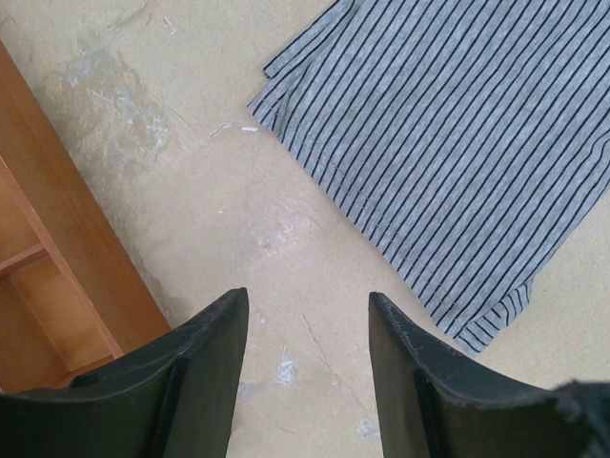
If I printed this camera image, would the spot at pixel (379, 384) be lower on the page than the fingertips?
Yep
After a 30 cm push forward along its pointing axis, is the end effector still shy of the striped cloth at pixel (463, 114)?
Nope
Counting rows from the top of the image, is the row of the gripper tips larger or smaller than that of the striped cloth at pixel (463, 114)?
Larger
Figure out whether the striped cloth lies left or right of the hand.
right
